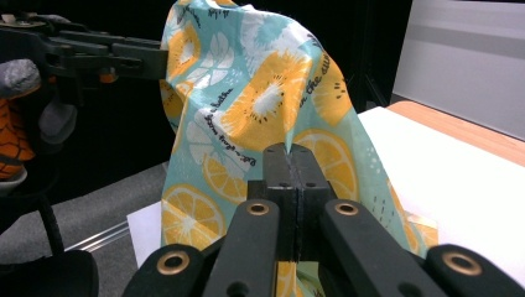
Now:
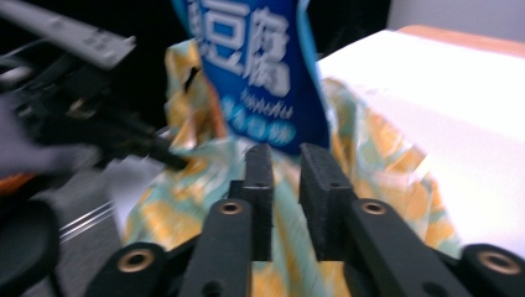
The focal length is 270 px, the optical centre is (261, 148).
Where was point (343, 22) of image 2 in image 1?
[353, 70]
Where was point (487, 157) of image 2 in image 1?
hidden
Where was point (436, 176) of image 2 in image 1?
hidden
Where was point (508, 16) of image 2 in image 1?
[509, 78]
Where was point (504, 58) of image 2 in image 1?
[475, 150]
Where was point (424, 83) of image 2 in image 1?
[403, 168]
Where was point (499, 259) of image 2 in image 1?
on the gripper
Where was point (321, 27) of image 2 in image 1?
hidden
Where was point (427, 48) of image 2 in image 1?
[413, 131]
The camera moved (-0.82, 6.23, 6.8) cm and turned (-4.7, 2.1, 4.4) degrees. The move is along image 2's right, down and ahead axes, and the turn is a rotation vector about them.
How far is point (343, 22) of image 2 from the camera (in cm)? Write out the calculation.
In image 1: (353, 70)
Lens distortion: small
With the camera's turn undone = (353, 70) rotated by (4.7, -2.1, -4.4) degrees = (337, 40)
Disparity in y = 40 - 22 = 18 px
Pixels from centre = 40 - 148 = -108 px
Depth = (focal length * move down - pixels from centre * move ahead) / disparity = (270 * 6.23 - (-108) * 6.8) / 18 = (1682.1 - (-734.4)) / 18 = 2416.5 / 18 = 134.2 cm
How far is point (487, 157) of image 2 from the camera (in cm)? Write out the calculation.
In image 1: hidden, so can't triangulate
Depth by eye ≈ 23.5 cm
